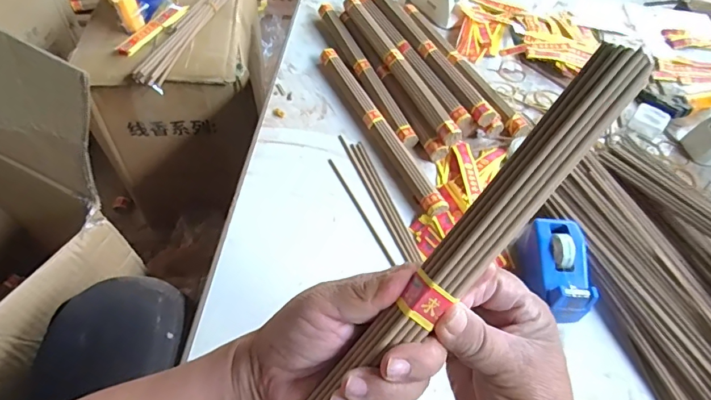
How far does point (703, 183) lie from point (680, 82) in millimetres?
226

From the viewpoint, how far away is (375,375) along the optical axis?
0.208m

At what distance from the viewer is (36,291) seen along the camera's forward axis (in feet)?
1.515

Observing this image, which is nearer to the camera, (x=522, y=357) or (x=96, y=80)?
(x=522, y=357)

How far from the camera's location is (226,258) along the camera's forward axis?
475mm

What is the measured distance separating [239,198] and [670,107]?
2.081 ft

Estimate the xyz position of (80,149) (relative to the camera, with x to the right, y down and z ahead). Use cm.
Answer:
(-28.9, -5.3, 47.0)

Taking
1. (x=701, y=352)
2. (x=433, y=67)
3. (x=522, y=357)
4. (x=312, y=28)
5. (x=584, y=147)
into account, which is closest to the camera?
(x=584, y=147)

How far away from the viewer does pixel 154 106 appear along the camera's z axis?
2.376 ft

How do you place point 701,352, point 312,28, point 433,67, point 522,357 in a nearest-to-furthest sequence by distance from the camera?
point 522,357
point 701,352
point 433,67
point 312,28

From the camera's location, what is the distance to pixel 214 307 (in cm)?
44.7

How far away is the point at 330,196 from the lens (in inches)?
21.21

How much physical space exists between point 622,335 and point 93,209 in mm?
586

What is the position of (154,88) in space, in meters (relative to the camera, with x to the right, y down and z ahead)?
(-0.312, -0.173, 0.691)

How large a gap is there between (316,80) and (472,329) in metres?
0.513

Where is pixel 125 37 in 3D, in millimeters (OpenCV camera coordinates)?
(-367, -260, 713)

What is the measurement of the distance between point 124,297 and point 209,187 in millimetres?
471

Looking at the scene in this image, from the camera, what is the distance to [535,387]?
220 millimetres

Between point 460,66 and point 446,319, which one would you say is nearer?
point 446,319

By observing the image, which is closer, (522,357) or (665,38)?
(522,357)

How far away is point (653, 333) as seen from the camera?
44.8cm

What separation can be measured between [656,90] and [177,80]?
753 millimetres

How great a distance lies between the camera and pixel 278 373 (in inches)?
9.32
